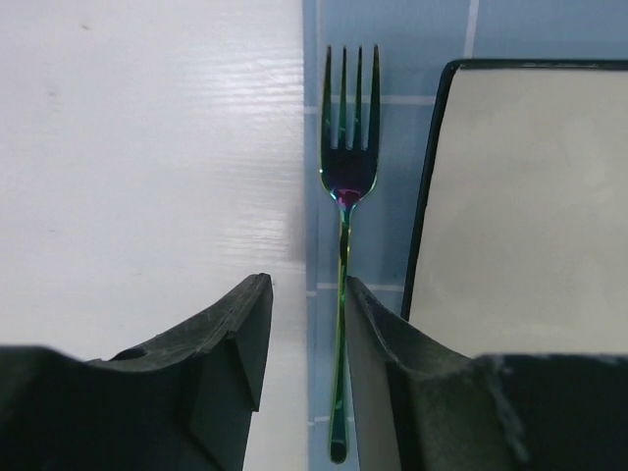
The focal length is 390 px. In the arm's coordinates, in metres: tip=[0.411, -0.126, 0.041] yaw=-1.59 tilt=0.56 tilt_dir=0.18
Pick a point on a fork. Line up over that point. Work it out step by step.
Fork: pixel (347, 171)
Where the gripper would land: (316, 254)
Gap right in the image ≈ 0.014 m
Gap up in the image ≈ 0.039 m
Image right, in the arm's axes = (cos(yaw), sin(yaw)) = (cos(-1.59), sin(-1.59)) = (-0.019, -1.000)
Image up, in the arm's axes = (-sin(yaw), cos(yaw)) = (1.000, -0.019)
Move = gap right × image right + gap up × image up = 0.014 × (-0.019, -1.000) + 0.039 × (1.000, -0.019) = (0.039, -0.015) m
New position = tip + move = (0.411, -0.126) + (0.039, -0.015) = (0.450, -0.141) m
Length of the move = √(0.039² + (-0.015)²) = 0.042 m
Already lined up (within 0.02 m)? 0.042 ≥ 0.02, so no
